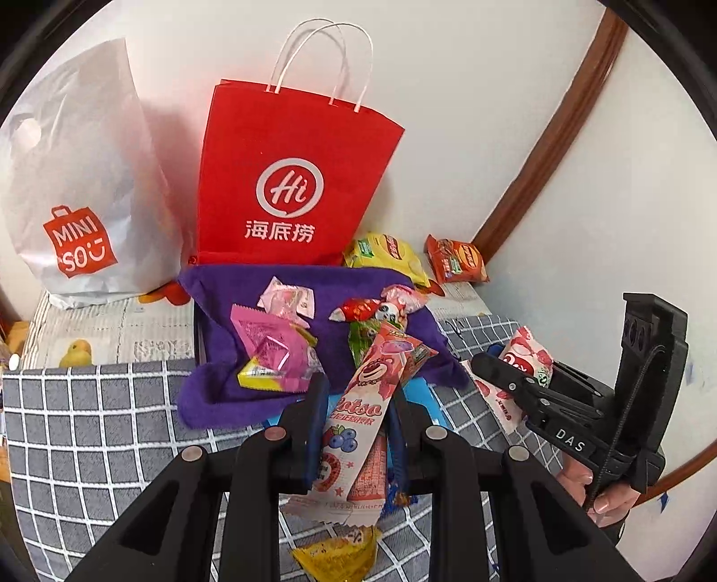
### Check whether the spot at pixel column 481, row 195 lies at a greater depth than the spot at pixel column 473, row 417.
Yes

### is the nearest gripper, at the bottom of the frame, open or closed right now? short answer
partly open, around a packet

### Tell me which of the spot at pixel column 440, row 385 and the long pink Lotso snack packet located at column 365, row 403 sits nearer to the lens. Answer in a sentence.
That would be the long pink Lotso snack packet located at column 365, row 403.

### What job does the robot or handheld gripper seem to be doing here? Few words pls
picking up and sorting snack packets

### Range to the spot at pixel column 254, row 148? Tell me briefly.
Roughly 10 inches.

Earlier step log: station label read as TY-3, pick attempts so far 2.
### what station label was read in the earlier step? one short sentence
The station label was read as TY-3.

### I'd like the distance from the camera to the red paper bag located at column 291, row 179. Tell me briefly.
Approximately 12 inches.

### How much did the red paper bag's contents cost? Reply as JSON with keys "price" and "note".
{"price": null, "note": "can't tell the price from the photo"}

